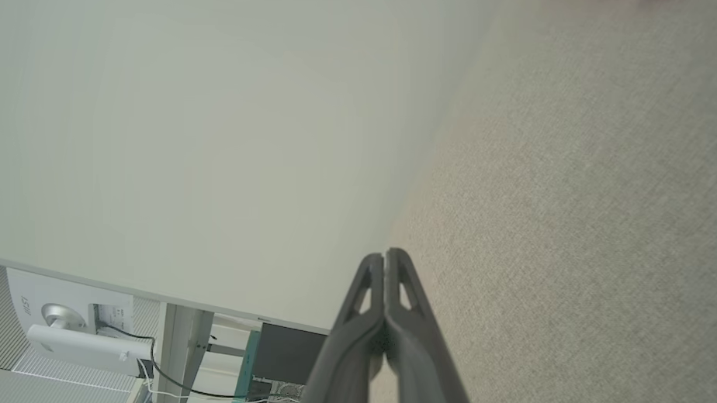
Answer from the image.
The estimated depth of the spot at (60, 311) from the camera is 116.4 cm.
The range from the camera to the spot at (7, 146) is 78.9 cm.
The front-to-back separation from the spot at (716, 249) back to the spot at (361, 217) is 75.4 cm.
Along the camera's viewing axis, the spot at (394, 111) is 76.6 cm out.
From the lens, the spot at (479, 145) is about 32.8 cm away.
